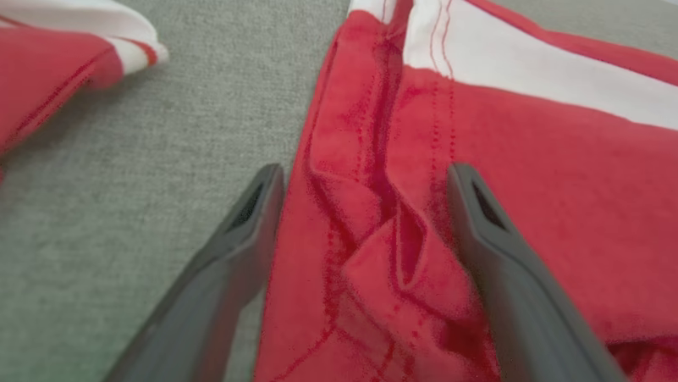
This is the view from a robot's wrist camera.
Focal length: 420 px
Say the depth of the spot at 583,250. (in inches) Answer in JSON.
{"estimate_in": 3.9}

Please determine whether the spot at 261,138 is closer to the camera than the spot at 536,279. Answer in JSON.
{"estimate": false}

Tell me the distance between the spot at 339,210 and the spot at 536,279. (in inches) Answer in JSON.
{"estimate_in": 1.7}

So how far away from us is the spot at 114,341 in this picture (inches)? Answer in JSON.
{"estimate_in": 3.0}

